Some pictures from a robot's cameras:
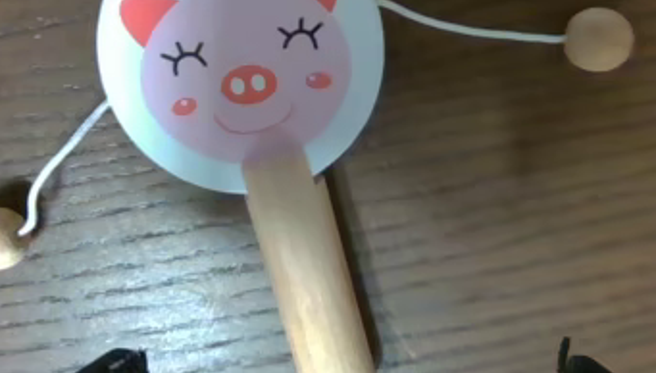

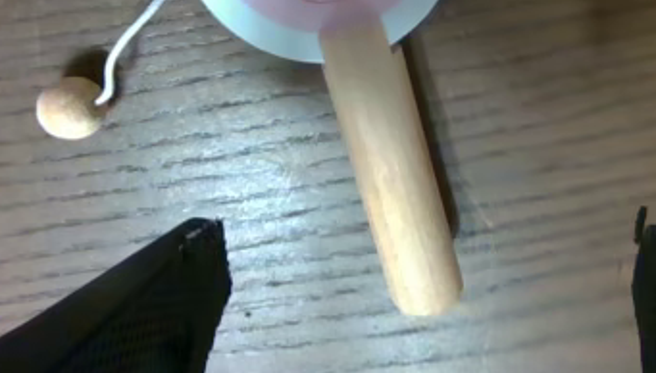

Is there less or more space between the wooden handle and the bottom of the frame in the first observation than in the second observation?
less
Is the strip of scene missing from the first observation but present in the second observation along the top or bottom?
bottom
